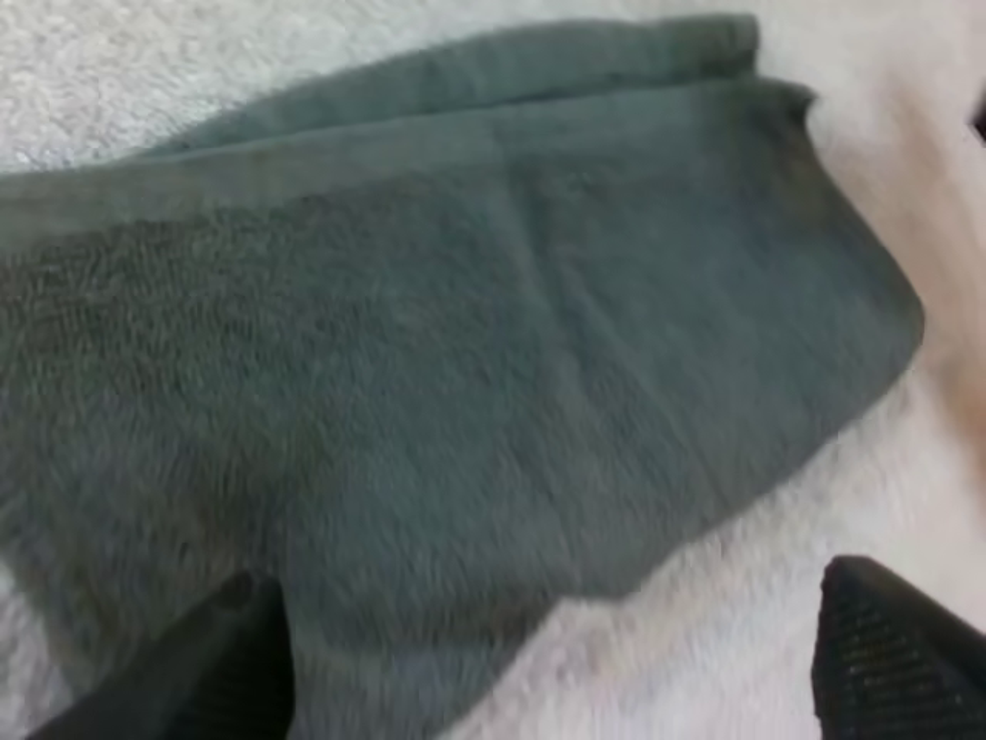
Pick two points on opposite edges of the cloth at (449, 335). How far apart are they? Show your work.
True size ≈ 12.8 cm
Endpoints: (416, 119), (496, 642)
Apparent size = √((496 − 416)² + (642 − 119)²) = 529 px
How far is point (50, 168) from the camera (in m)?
0.173
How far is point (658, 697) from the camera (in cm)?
25.6
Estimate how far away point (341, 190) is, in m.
0.213
